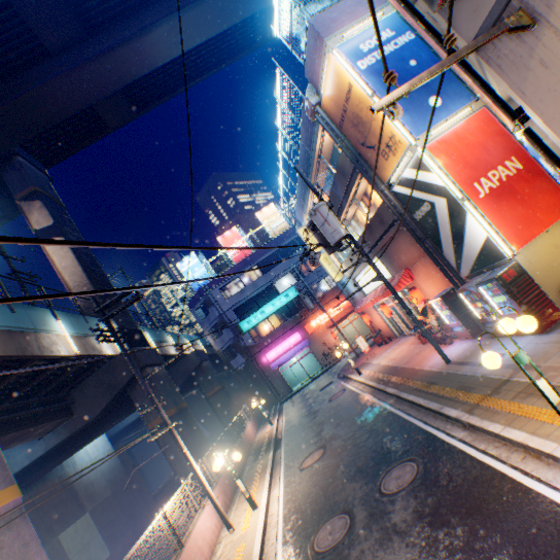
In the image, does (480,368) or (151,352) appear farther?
(151,352)

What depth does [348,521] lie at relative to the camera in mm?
7691

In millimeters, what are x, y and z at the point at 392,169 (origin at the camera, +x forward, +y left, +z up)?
(12061, -4176, 4058)

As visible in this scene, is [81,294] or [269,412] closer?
[81,294]

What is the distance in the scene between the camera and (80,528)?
20830mm

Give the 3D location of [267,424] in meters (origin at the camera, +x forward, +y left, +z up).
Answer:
(27.04, 1.00, -11.96)

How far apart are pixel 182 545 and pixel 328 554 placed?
4.80m

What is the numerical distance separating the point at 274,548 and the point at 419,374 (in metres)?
8.09

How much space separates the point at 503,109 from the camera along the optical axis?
503 centimetres

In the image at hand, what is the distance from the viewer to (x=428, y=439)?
8652 mm

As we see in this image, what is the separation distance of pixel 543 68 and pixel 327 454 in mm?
12704

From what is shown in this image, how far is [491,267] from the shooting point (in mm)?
10781

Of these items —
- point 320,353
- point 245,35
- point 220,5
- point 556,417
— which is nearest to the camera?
point 556,417

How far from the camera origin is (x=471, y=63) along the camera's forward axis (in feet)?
18.9

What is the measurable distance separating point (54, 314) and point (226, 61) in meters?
23.8

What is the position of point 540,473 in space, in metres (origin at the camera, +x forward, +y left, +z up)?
(5.30, -4.35, -3.21)

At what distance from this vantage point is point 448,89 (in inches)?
430

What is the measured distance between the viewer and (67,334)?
15538 millimetres

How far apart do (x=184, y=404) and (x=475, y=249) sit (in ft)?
60.9

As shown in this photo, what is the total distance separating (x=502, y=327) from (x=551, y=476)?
246 cm

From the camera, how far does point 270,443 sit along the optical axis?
65.3 ft

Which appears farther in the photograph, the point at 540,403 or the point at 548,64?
the point at 540,403

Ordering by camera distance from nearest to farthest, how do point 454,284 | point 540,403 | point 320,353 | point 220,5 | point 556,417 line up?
point 556,417 < point 540,403 < point 454,284 < point 220,5 < point 320,353
